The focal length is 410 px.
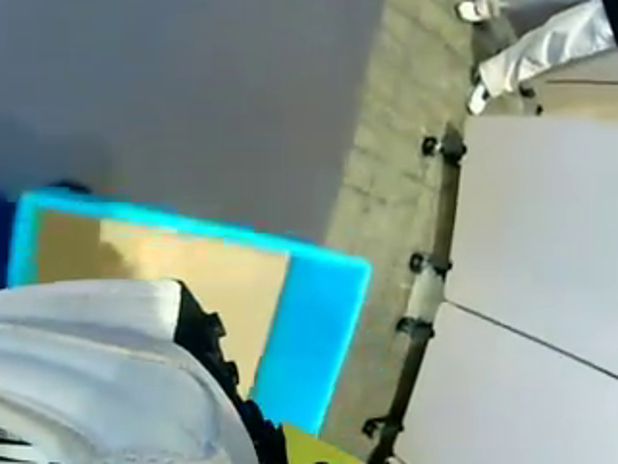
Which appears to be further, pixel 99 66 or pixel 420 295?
pixel 420 295

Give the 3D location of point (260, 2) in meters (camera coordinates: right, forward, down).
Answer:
(-0.047, 0.421, -0.272)

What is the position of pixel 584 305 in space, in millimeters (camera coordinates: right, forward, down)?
(960, 1146, 215)

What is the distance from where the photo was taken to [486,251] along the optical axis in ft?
5.11

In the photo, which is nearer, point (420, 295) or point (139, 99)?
point (139, 99)

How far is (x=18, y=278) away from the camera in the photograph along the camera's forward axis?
0.22m

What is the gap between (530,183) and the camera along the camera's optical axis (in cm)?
139.7

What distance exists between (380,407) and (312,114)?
1729 mm

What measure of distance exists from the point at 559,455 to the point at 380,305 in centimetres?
98.0

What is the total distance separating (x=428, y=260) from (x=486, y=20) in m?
1.30

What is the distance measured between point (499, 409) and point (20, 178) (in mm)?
1647

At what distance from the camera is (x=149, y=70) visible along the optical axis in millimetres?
371

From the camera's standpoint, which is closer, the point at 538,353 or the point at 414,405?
the point at 538,353

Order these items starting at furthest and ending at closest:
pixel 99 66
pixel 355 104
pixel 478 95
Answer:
pixel 478 95, pixel 355 104, pixel 99 66

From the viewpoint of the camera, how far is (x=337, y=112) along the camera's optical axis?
50.1 cm

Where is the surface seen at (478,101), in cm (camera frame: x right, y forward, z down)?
(82.2, 175.7, -63.4)

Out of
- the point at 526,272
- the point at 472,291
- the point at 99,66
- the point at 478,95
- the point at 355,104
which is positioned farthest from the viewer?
the point at 478,95

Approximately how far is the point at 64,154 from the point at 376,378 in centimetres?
172.1

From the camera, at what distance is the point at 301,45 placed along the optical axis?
0.46 meters

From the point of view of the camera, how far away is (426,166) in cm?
169.8

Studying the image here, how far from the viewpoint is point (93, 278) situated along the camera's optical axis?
1.210 feet

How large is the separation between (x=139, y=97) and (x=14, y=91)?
13.1 centimetres

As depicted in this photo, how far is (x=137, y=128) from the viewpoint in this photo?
376 mm
